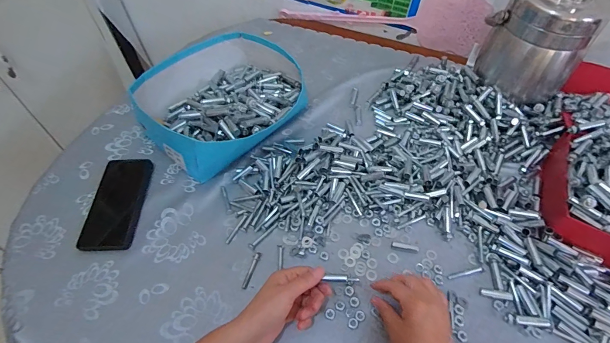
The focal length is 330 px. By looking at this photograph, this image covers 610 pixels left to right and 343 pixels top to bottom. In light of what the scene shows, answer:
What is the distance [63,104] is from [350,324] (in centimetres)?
122.1

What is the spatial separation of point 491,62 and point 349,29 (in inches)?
15.11

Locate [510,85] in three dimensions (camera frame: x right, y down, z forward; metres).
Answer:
(0.392, -0.165, 0.626)

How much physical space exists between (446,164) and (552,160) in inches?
7.44

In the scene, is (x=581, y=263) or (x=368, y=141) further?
(x=368, y=141)

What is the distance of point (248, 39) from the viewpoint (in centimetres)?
68.7

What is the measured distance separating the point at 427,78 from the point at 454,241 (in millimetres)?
355

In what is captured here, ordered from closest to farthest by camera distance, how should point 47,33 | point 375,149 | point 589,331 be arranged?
point 589,331 < point 375,149 < point 47,33

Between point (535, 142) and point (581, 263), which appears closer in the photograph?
point (581, 263)

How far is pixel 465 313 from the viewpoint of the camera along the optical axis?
0.44 m

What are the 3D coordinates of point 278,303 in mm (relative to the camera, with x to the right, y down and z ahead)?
(-31, 152, 380)

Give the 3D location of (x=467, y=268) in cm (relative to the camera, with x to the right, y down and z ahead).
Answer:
(23.7, 14.2, 48.0)

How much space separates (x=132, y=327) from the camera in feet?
1.41

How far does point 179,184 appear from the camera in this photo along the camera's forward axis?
0.56m

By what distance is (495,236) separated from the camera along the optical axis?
498mm

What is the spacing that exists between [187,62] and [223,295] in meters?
0.45

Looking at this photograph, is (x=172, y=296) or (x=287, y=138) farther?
(x=287, y=138)

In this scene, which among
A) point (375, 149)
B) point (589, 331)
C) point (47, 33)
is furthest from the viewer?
point (47, 33)

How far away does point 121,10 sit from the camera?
1136 millimetres

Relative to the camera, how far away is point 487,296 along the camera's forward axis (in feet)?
1.49

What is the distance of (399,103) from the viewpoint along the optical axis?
0.68 metres

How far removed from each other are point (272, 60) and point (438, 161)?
388mm

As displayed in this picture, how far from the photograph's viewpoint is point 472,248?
498 mm
